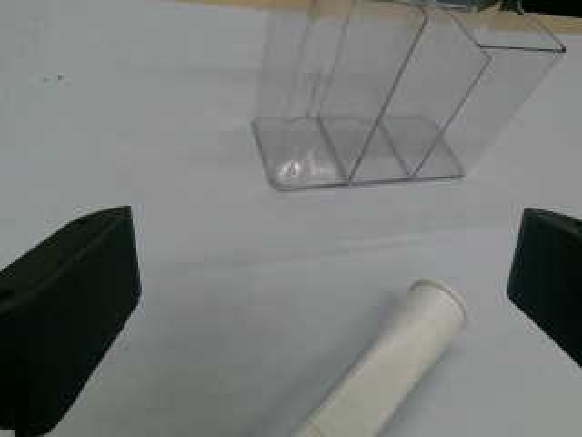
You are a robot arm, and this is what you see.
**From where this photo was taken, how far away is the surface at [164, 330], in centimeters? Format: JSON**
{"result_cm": 15.4}

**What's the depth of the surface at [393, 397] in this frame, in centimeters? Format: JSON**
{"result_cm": 14.1}

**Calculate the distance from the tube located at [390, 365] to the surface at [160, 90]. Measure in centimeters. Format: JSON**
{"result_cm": 19.9}

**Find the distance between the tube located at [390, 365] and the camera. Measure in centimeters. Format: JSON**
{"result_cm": 14.7}

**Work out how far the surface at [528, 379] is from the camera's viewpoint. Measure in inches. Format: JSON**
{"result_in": 6.7}

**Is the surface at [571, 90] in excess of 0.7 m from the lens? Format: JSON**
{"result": false}

